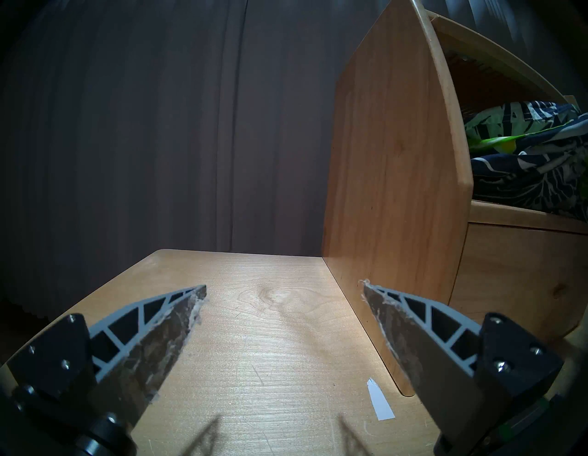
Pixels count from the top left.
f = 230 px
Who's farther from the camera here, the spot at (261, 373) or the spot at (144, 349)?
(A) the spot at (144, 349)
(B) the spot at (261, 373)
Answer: (B) the spot at (261, 373)
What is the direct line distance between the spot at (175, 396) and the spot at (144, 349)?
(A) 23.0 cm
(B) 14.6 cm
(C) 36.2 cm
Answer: (B) 14.6 cm
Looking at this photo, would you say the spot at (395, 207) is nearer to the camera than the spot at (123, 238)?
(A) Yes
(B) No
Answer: (A) Yes
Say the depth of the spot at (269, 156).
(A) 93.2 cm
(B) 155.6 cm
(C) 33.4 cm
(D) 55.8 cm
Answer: (A) 93.2 cm
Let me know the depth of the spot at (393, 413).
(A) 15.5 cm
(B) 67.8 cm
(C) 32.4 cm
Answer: (A) 15.5 cm
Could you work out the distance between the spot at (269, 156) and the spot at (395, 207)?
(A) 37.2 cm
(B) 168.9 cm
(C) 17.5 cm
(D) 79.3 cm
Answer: (D) 79.3 cm
